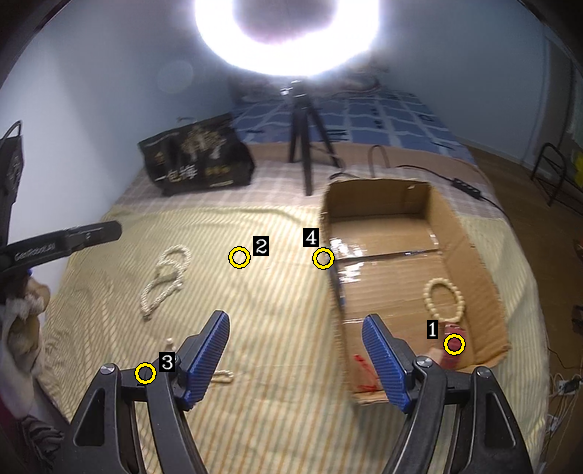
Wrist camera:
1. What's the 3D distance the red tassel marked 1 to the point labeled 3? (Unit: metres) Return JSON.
{"estimate_m": 0.212}
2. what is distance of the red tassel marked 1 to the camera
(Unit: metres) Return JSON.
{"estimate_m": 0.139}
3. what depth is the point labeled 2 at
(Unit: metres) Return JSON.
{"estimate_m": 0.316}
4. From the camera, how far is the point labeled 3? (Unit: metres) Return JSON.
{"estimate_m": 0.059}
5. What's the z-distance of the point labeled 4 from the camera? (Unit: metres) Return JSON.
{"estimate_m": 0.296}
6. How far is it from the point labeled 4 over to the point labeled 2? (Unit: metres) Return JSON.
{"estimate_m": 0.117}
